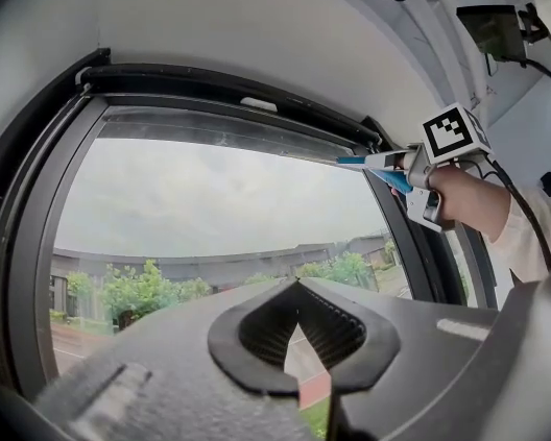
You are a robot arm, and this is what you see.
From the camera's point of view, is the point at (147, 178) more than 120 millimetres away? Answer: Yes
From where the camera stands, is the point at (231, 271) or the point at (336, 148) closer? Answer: The point at (231, 271).
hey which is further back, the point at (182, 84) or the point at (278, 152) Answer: The more distant is the point at (278, 152).
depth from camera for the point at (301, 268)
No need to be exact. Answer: Around 309 millimetres.
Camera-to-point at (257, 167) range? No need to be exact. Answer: 346 millimetres, roughly.
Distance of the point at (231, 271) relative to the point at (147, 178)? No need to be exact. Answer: It comes to 231 millimetres.
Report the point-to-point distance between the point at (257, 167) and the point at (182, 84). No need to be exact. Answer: Straight line: 230 millimetres.
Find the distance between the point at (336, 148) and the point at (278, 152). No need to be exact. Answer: Roughly 236 millimetres.
